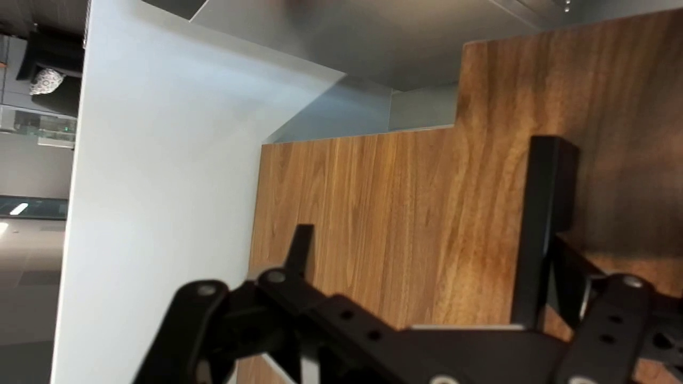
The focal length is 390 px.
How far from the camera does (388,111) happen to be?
102.0 centimetres

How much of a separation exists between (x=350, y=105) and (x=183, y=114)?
390 millimetres

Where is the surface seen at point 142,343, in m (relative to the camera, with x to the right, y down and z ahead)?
(-0.375, 0.279, 0.728)

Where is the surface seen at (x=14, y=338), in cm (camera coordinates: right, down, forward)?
(-225.0, 99.1, 267.4)

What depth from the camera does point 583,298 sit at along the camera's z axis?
0.12 metres

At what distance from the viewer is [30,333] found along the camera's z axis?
2.75 meters

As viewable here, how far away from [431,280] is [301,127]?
0.55 meters

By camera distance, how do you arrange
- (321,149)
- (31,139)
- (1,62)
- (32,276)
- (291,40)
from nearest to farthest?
1. (321,149)
2. (291,40)
3. (32,276)
4. (1,62)
5. (31,139)

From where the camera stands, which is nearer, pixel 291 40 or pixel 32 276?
pixel 291 40

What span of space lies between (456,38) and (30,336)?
3393 mm

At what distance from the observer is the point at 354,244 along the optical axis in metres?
0.53

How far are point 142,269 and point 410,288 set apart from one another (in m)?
0.53

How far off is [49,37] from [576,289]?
19.047 ft

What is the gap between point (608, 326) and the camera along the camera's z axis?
87mm

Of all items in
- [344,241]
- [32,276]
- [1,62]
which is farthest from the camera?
[1,62]

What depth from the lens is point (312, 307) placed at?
94 millimetres

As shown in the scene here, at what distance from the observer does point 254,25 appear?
625 mm

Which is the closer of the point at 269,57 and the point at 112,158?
the point at 112,158

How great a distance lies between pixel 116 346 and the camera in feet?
2.31

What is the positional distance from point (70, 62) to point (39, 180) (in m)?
1.60

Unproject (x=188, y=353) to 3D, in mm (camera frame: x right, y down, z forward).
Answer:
(-34, 35, 85)

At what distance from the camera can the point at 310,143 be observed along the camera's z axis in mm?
647

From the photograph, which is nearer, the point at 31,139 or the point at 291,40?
the point at 291,40
